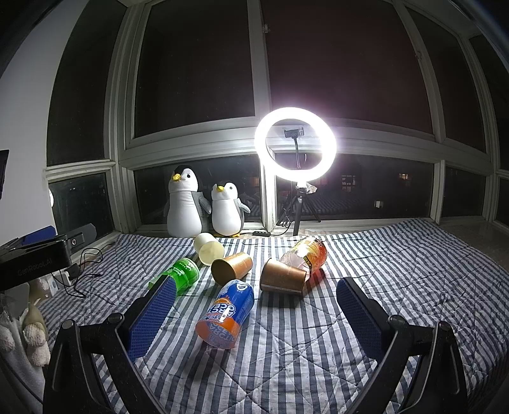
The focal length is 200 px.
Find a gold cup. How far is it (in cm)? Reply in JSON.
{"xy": [232, 268], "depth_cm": 41.4}
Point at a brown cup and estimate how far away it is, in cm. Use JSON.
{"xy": [282, 280], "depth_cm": 38.0}
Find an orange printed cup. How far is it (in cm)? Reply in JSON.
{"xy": [307, 253], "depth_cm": 42.2}
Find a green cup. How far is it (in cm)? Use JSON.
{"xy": [179, 273], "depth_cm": 40.2}
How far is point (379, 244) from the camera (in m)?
0.563
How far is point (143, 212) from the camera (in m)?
0.918
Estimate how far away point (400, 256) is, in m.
0.475
